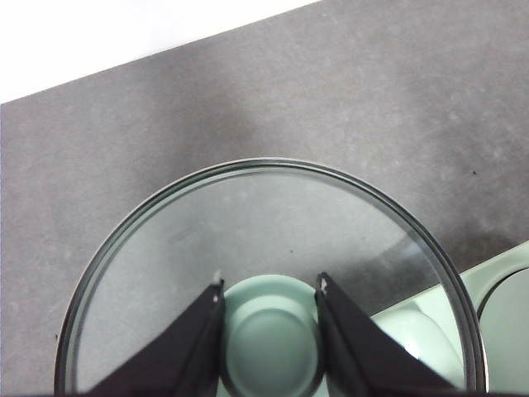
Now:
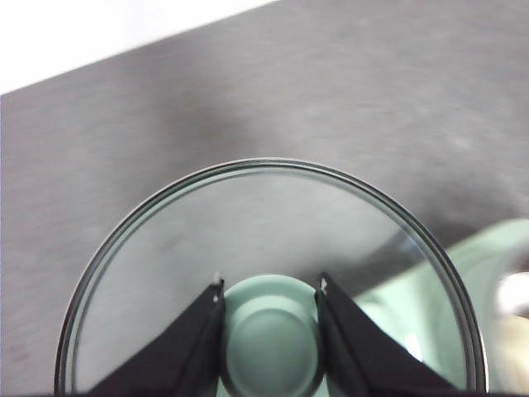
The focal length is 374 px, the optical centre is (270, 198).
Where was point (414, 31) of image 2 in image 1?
[447, 38]
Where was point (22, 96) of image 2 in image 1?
[54, 93]
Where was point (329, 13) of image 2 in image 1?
[360, 19]
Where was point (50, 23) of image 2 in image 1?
[84, 22]
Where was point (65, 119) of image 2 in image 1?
[96, 117]
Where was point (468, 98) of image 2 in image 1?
[502, 107]
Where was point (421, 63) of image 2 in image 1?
[454, 70]
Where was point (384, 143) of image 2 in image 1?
[416, 150]
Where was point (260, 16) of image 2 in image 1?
[291, 20]
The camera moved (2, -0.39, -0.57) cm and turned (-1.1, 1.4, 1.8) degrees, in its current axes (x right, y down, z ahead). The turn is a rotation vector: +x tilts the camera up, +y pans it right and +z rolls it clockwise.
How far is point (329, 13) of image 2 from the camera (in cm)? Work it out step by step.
Match in image 1: (360, 19)
Lens distortion: small
With the camera's turn undone = (360, 19) rotated by (1.1, -1.4, -1.8) degrees = (345, 8)
Parallax in x = 345 - 329 = 16 px
Pixels from centre = 345 - 270 = 75 px
Depth = (focal length × move right - pixels from centre × move ahead) / parallax = (374 × 2 - 75 × (-0.57)) / 16 = (748 - (-42.75)) / 16 = 790.75 / 16 = 49.4 cm
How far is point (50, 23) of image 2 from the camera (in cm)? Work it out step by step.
Match in image 1: (84, 22)
Lens distortion: small
With the camera's turn undone = (84, 22) rotated by (1.1, -1.4, -1.8) degrees = (65, 17)
Parallax in x = 65 - 50 = 15 px
Pixels from centre = 65 - 270 = -205 px
Depth = (focal length × move right - pixels from centre × move ahead) / parallax = (374 × 2 - (-205) × (-0.57)) / 15 = (748 - 116.85) / 15 = 631.15 / 15 = 42.1 cm
